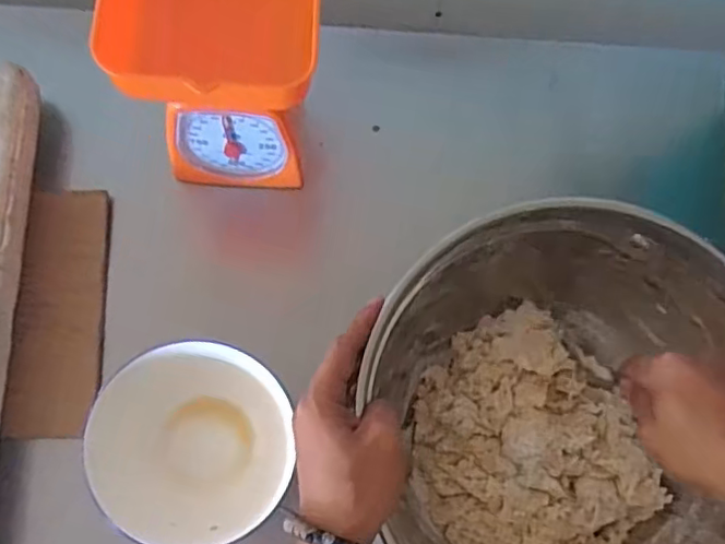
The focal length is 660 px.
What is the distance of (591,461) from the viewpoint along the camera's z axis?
51.6cm

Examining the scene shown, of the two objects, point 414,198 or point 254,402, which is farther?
point 414,198

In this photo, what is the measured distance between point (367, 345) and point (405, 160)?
0.285m

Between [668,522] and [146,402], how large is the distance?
1.399 feet

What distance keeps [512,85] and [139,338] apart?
1.431 feet

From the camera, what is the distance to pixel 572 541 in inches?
20.42

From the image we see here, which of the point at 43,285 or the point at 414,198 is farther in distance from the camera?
the point at 414,198

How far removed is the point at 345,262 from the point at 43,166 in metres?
0.310

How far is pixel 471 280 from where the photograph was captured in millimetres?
616

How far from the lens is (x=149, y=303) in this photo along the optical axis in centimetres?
62.9

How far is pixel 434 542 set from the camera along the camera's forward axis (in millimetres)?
511

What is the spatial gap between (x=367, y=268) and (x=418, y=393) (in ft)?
0.597

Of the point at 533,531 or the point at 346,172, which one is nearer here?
the point at 533,531

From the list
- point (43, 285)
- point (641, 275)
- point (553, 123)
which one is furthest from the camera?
point (553, 123)

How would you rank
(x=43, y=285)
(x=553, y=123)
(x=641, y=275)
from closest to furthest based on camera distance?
(x=641, y=275), (x=43, y=285), (x=553, y=123)

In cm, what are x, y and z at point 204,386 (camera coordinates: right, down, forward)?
(-13.1, 9.4, 53.8)

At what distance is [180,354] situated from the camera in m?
0.523

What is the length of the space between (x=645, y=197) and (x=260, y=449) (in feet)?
1.467

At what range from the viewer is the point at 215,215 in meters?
0.659

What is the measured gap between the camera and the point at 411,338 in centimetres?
54.5

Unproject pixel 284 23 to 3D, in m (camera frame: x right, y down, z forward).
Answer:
(-0.060, -0.190, 0.510)

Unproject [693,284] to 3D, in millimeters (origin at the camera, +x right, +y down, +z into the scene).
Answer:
(247, 10, 501)

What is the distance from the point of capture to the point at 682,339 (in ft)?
1.797
